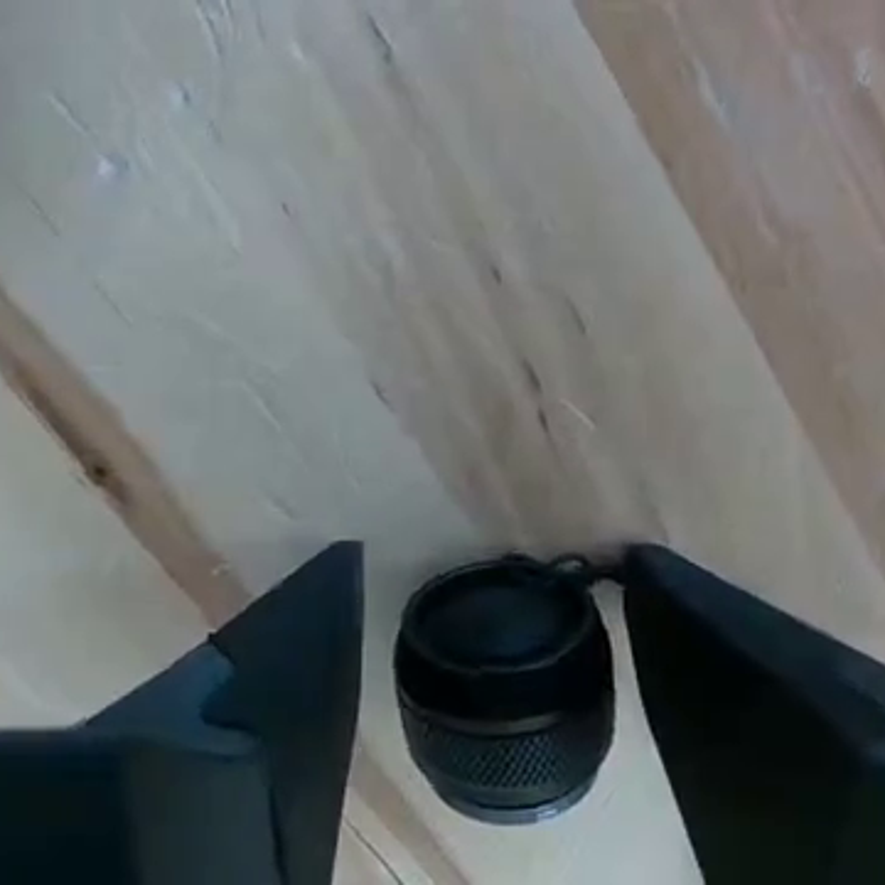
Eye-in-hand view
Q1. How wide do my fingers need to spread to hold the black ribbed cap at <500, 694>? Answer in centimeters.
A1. Approx. 3 cm.

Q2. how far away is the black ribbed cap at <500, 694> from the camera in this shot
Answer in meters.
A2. Approx. 0.11 m.

